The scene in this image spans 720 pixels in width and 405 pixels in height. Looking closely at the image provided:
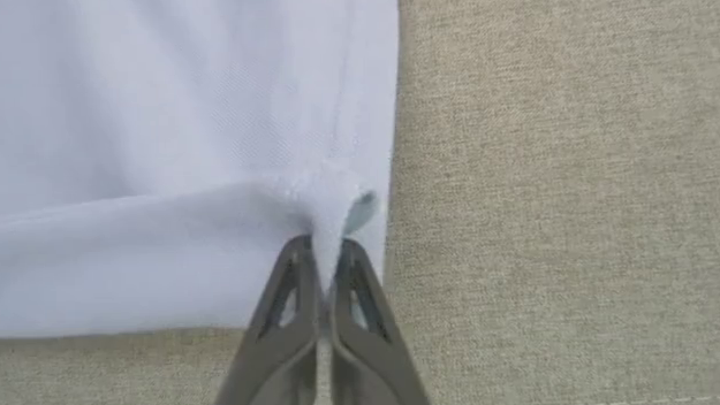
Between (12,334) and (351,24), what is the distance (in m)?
0.163

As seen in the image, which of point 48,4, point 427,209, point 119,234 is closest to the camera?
point 119,234

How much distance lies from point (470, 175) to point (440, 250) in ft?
0.089

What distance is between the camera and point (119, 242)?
163 mm

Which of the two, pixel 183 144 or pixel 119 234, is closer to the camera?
pixel 119 234

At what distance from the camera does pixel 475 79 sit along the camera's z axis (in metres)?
0.203

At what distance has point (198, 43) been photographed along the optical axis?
0.220m

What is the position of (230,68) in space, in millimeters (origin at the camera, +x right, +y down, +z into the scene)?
(-49, -51, 213)

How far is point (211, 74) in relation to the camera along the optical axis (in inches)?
8.41

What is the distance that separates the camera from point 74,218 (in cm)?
16.7

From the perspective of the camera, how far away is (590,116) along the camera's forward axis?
0.193m

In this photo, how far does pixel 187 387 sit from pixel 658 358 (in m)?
0.150

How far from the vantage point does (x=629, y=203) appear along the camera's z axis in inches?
7.24

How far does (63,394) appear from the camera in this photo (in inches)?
7.89

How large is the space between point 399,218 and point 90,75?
0.442 ft

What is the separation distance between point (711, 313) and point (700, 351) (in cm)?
1.1

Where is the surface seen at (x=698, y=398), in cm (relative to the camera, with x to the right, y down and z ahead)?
(9.6, 5.6, 17.0)

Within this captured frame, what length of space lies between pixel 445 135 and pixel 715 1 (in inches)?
3.91

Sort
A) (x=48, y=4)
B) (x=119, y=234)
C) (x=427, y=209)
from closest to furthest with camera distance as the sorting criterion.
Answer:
1. (x=119, y=234)
2. (x=427, y=209)
3. (x=48, y=4)

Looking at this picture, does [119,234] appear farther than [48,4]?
No

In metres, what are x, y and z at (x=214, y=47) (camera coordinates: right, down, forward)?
(-0.056, -0.061, 0.218)

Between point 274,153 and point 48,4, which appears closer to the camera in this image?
point 274,153

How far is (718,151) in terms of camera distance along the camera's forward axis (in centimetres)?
18.4
